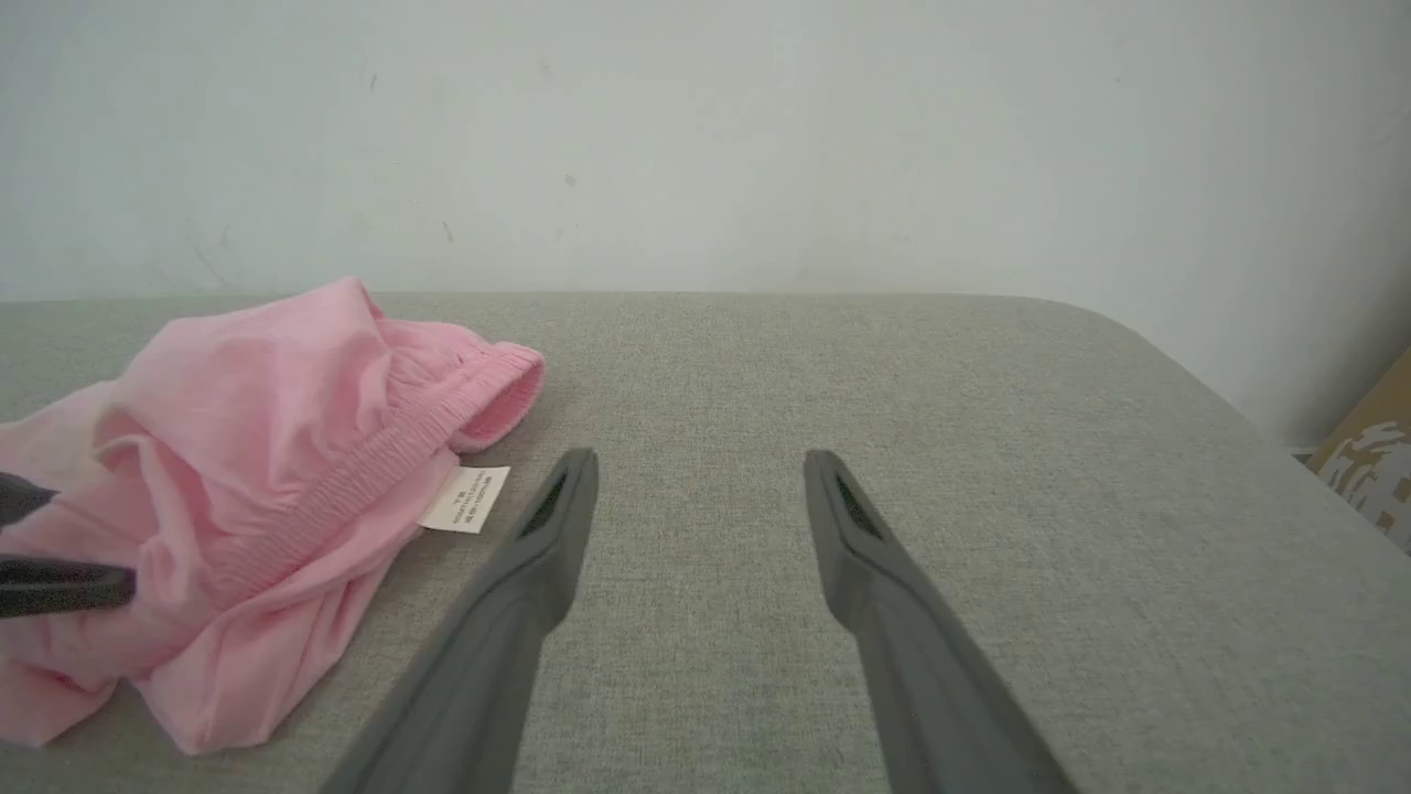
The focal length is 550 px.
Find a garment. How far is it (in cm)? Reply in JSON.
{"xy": [247, 464], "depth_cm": 15.0}
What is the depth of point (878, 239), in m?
0.524
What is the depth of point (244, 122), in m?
0.457
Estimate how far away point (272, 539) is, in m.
0.150
